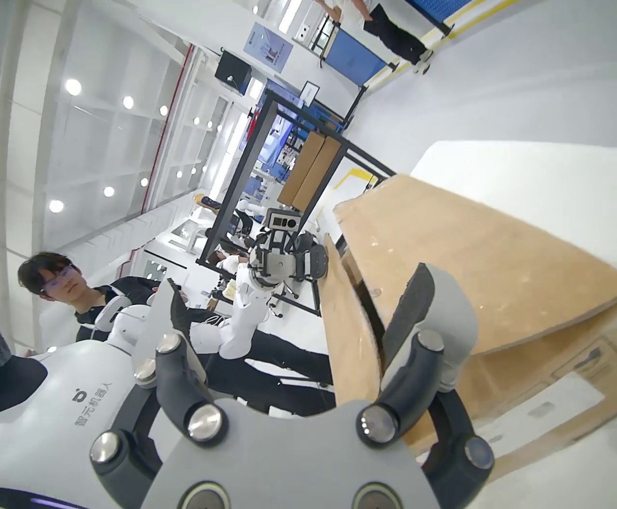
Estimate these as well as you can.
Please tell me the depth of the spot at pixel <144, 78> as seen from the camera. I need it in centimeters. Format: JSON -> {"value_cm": 380.3}
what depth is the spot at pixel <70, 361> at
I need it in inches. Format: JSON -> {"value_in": 15.1}
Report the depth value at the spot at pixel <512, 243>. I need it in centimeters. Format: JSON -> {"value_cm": 16.6}
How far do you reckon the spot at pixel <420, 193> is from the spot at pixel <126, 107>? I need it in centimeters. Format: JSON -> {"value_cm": 517.9}
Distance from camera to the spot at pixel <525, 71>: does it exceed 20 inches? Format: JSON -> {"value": true}
